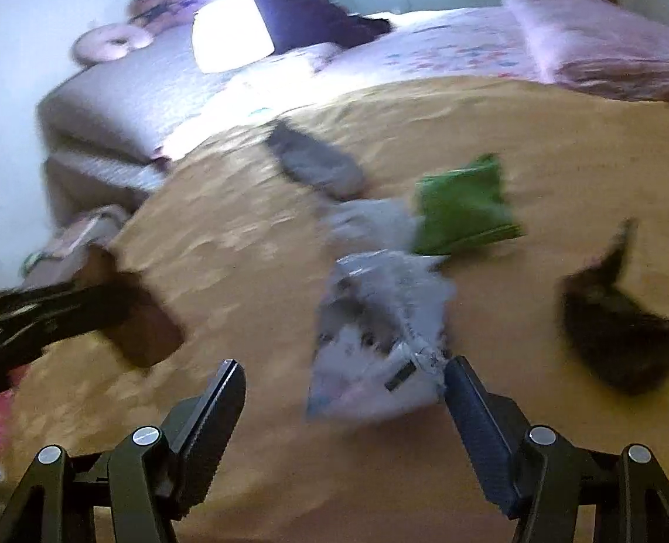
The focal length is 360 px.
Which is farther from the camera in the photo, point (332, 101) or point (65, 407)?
point (332, 101)

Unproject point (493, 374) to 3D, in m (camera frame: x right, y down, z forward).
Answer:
(0.064, 0.042, 0.133)

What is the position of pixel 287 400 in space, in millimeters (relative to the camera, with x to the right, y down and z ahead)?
(-21, 57, 152)

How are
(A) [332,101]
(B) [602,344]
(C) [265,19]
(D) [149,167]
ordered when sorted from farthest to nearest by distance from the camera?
(C) [265,19]
(D) [149,167]
(A) [332,101]
(B) [602,344]

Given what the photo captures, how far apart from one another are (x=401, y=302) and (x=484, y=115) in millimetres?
240

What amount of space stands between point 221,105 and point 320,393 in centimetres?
118.0

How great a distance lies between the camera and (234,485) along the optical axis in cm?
12.8

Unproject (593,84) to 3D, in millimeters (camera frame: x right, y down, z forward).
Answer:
(483, -357, 482)

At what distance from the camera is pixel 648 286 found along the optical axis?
0.429 feet

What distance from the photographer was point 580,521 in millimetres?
80

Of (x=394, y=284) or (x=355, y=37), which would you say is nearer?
(x=394, y=284)

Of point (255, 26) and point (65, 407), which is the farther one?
point (255, 26)

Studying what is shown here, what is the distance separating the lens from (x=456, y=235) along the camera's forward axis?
6.72 inches

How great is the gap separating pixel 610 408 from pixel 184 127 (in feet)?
3.915

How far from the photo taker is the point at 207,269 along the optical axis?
232 millimetres

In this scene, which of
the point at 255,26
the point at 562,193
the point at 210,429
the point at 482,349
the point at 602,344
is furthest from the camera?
the point at 255,26

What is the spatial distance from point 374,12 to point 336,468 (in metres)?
3.823

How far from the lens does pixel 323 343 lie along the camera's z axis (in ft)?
0.429

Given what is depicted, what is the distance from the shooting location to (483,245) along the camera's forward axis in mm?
181

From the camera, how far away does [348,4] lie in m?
2.870

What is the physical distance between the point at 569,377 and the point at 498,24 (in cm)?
164.1

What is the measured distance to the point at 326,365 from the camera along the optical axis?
12.6 cm

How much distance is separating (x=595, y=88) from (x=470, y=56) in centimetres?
48.0
